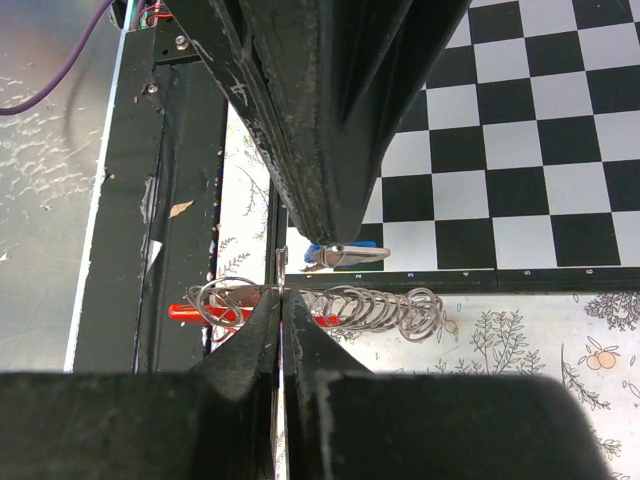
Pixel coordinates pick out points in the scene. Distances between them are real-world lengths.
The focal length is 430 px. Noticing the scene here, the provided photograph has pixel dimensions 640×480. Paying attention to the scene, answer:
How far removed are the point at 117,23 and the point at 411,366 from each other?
0.459 meters

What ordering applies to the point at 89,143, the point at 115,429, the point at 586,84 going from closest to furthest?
the point at 115,429 < the point at 586,84 < the point at 89,143

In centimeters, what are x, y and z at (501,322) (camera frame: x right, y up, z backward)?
(12.2, -5.6, -30.2)

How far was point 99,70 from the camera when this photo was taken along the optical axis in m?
0.441

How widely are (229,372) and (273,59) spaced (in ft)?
0.193

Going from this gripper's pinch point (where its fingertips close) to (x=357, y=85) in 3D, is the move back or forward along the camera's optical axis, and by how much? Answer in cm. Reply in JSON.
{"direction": "back", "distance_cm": 5.0}

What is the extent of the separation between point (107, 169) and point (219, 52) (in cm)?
36.2

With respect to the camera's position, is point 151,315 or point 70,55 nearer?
point 151,315

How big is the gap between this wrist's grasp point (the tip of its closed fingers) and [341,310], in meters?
0.171

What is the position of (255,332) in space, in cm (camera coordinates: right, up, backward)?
(-1.5, -2.2, -10.0)

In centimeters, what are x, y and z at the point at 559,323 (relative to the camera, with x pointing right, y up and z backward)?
(15.7, -5.5, -29.6)

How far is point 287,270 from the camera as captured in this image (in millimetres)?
319

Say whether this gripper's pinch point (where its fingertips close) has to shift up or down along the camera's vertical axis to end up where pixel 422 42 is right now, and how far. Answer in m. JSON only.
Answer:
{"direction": "up", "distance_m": 0.069}

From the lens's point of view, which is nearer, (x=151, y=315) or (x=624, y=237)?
(x=624, y=237)

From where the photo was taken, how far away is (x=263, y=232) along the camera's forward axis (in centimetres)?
35.4

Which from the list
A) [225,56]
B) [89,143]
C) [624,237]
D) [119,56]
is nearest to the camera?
[225,56]

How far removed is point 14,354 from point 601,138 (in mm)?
495

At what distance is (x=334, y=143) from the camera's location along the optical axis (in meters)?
0.101

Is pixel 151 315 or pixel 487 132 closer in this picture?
pixel 487 132

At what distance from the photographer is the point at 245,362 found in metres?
0.082

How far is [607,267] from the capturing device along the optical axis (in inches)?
11.13

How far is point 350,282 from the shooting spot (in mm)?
309

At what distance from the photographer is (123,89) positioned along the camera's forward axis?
1.394 ft

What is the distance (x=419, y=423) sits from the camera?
0.103ft

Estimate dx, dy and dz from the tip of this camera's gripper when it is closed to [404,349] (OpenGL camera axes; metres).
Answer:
(0.072, -0.057, -0.159)

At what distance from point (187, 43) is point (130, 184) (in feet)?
0.497

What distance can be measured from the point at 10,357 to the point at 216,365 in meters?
0.388
